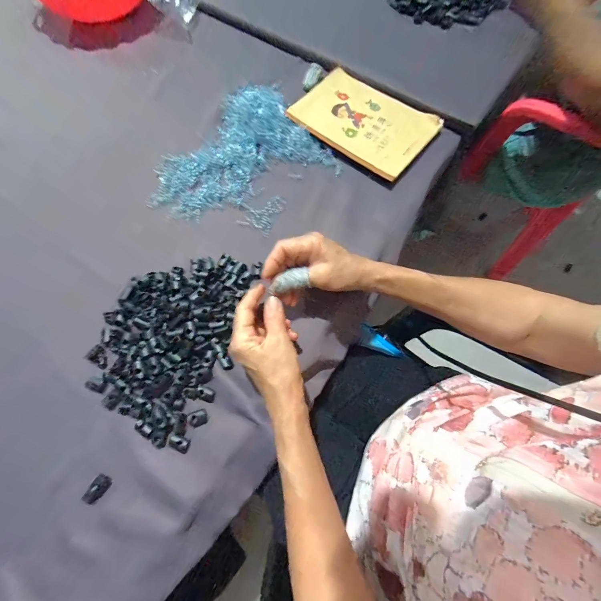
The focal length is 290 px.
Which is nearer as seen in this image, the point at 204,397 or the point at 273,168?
the point at 204,397

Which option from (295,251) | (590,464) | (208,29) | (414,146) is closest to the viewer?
(590,464)

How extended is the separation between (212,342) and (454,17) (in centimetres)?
72.5

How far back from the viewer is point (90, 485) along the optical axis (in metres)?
0.318

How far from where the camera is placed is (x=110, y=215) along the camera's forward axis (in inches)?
24.73

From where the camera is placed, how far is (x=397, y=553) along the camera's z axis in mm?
276

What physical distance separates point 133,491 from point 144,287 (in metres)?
0.232

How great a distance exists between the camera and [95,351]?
360 millimetres

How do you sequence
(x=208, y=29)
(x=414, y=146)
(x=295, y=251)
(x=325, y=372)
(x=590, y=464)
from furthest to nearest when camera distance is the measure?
(x=208, y=29), (x=414, y=146), (x=325, y=372), (x=295, y=251), (x=590, y=464)

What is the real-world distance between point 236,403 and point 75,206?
552mm

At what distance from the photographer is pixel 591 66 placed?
59.2 centimetres

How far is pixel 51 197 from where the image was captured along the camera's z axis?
1.869 ft

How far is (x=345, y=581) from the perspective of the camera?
24.4 cm

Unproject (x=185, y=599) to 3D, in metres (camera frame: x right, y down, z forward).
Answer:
(-0.209, 0.544, 0.534)

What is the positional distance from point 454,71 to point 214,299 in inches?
33.40

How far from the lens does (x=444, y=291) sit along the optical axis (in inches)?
13.26

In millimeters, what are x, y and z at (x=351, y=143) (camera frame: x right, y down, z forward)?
(79, -243, 456)

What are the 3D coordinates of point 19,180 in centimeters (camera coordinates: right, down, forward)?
(-51.6, -22.1, 54.0)

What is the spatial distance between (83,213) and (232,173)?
1.245 ft

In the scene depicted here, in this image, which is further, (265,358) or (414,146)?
(414,146)

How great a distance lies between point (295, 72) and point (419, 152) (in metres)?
0.317

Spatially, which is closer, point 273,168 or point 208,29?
point 273,168

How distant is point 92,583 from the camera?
11.18 inches
